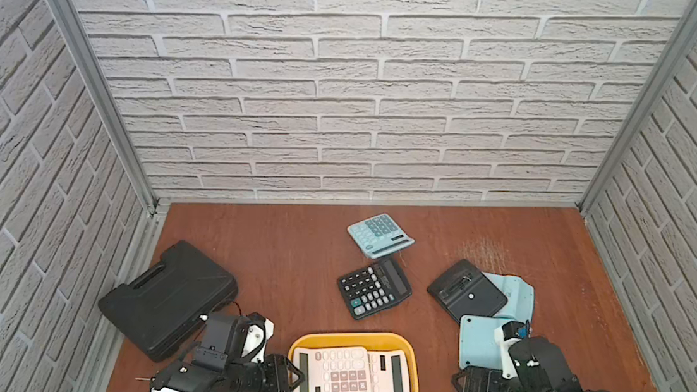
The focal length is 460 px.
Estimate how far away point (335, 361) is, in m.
0.884
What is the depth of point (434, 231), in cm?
118.0
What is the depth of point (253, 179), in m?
1.216
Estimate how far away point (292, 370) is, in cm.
78.5
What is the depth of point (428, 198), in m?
1.265
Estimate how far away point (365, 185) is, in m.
1.231
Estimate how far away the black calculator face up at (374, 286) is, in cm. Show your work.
Real span ≈ 11.4 cm
Edge pixels: (364, 265), (385, 308)
Span in the image = √((385 − 364)² + (308 − 265)²) = 48 px
Depth = focal length × real span ÷ span in the image = 460 × 11.4 ÷ 48 = 109.2 cm
